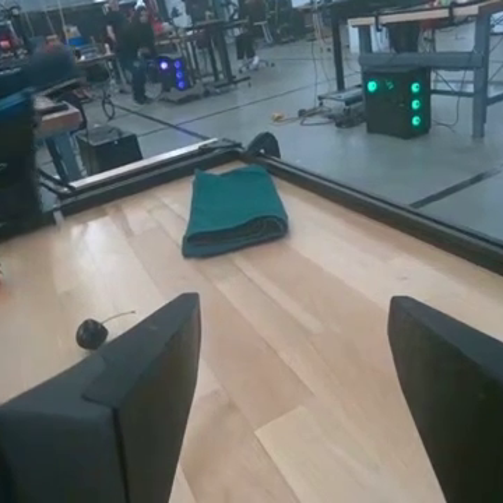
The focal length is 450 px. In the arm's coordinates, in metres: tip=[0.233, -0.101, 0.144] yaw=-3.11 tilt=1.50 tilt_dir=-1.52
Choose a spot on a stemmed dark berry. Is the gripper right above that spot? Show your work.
Stemmed dark berry: at (94, 333)
Spot straight below the gripper: below the image
Error right in the image ≈ -0.173 m
Error up in the image ≈ 0.225 m
Image right, in the arm's axes = (cos(yaw), sin(yaw)) = (cos(-3.11), sin(-3.11)) = (-1.000, -0.032)
Image up, in the arm's axes = (-sin(yaw), cos(yaw)) = (0.032, -1.000)
Move = error right × image right + error up × image up = -0.173 × (-1.000, -0.032) + 0.225 × (0.032, -1.000) = (0.180, -0.219) m
New position = tip + move = (0.233, -0.101) + (0.180, -0.219) = (0.413, -0.320) m
Length of the move = √(0.180² + (-0.219)²) = 0.283 m
Lined up (within 0.02 m)? 0.283 ≥ 0.02, so no
